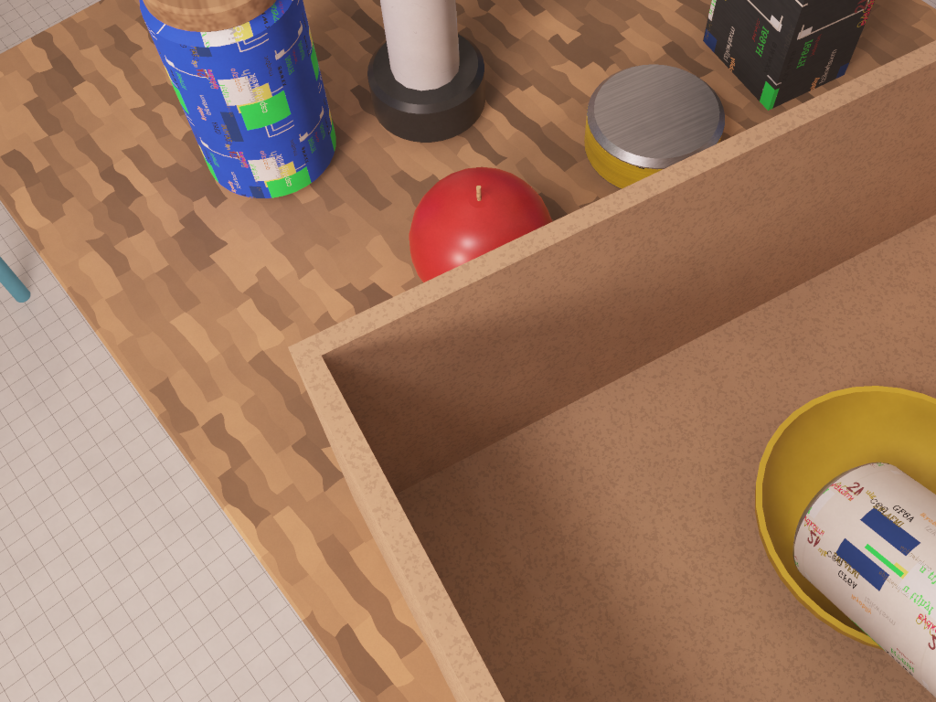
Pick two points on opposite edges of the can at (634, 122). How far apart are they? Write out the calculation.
Real size: about 8.6 cm
Edges: (585, 146), (710, 87)
Size in the image = sqrt((710 - 585)^2 + (146 - 87)^2) = 138 px
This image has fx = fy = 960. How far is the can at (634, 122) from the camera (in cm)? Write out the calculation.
Depth = focal length * real size / size in the image = 960 * 8.6 / 138 = 59.8 cm
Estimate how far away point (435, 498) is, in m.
0.511
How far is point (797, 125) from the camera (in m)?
0.408
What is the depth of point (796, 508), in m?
0.493
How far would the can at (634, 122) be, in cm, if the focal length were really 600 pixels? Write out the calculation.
Depth = focal length * real size / size in the image = 600 * 8.6 / 138 = 37.4 cm
